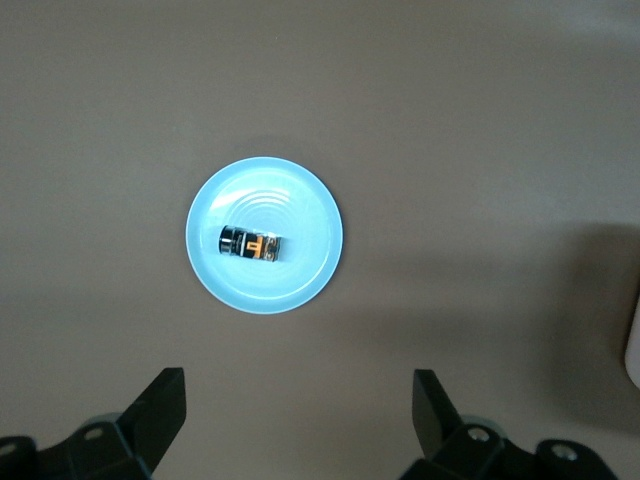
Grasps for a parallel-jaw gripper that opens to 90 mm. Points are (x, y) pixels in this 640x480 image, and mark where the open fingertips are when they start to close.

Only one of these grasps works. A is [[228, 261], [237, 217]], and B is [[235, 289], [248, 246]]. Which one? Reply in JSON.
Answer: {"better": "A", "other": "finger_hits_object"}

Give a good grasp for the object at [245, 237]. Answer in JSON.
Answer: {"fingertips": [[247, 264], [257, 223]]}

